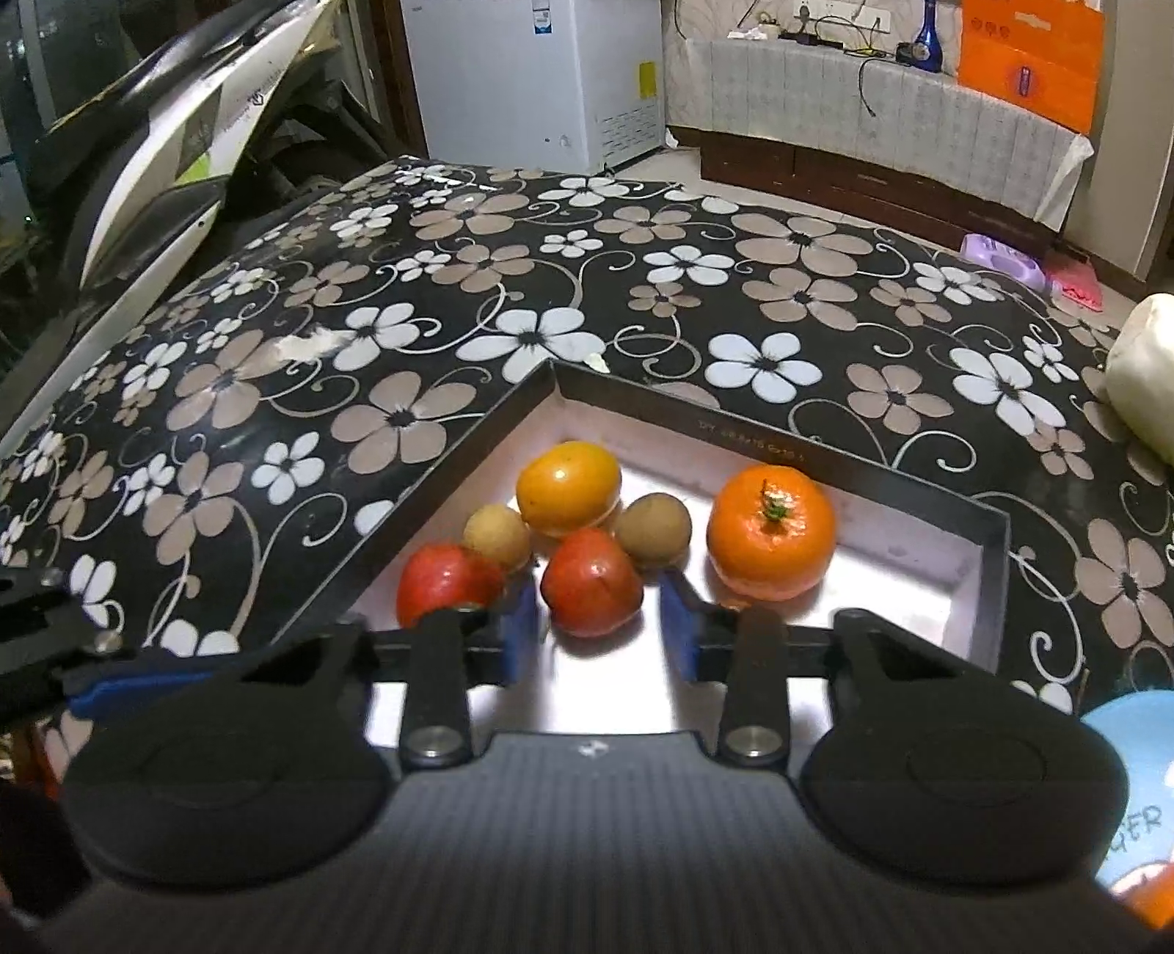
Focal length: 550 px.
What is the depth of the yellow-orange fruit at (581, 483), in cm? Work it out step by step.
Real size ≈ 3.7 cm
Edge pixels: (517, 507), (620, 469)
Apparent size = √((620 − 517)² + (507 − 469)²) = 110 px
Distance from the camera = focal length × real size ÷ apparent size = 550 × 3.7 ÷ 110 = 18.5 cm
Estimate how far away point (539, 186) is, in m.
0.461
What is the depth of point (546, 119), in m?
1.570
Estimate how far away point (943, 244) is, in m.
1.295
